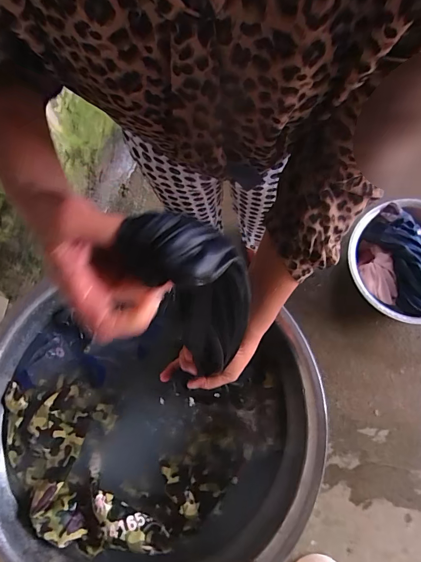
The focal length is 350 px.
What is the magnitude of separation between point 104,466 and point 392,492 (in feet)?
2.994

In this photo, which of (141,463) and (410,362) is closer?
(141,463)

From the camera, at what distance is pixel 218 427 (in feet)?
2.319

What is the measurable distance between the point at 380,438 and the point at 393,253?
0.600 m

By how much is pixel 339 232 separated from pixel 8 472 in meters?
0.757

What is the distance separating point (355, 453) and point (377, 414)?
0.476 feet

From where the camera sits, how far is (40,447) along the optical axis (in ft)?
2.248

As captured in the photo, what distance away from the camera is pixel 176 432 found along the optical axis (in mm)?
702

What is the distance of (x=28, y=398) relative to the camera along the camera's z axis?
2.369 ft

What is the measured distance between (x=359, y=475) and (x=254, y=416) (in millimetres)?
644

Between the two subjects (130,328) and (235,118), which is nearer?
(130,328)

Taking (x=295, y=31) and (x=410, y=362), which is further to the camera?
(x=410, y=362)

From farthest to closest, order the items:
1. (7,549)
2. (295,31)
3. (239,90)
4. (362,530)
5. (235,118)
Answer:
(362,530) → (7,549) → (235,118) → (239,90) → (295,31)

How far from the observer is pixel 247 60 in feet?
0.796

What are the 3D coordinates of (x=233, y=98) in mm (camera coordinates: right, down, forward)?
(17, -139, 270)

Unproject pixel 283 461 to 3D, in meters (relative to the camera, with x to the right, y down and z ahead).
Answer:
(0.141, 0.349, 0.664)

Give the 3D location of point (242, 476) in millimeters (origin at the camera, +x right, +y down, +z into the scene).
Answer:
(64, 384, 674)

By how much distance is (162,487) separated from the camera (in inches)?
26.68

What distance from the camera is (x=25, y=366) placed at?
732mm

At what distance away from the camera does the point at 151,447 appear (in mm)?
699

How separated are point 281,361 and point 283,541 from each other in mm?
310

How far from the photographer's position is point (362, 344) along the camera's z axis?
1195mm

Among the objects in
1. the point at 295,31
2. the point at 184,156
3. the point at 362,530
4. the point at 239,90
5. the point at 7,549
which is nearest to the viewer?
the point at 295,31
